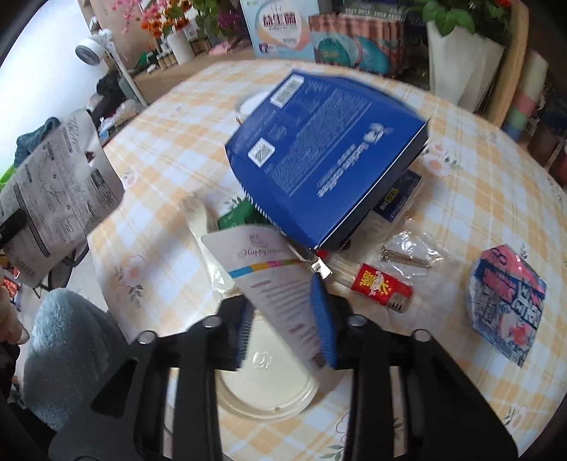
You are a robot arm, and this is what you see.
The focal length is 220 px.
- Which sits further from the lens, the round plastic lid at pixel (266, 387) or the point at (125, 123)?
= point at (125, 123)
- How far back from the lens is the blue coffee box at pixel (326, 160), in centimeters?
= 14.5
- depth from camera for the point at (297, 146)
(in centimeters)
= 16.5
- Report the depth value at the point at (303, 240). (in centimeters)
= 14.2
- Depth order question: does the point at (234, 151) come after the point at (433, 268) going away from the camera? Reply YES or NO.
= YES
- Distance from camera to the point at (327, 301): does it exceed 5 cm? Reply YES or NO.
= YES
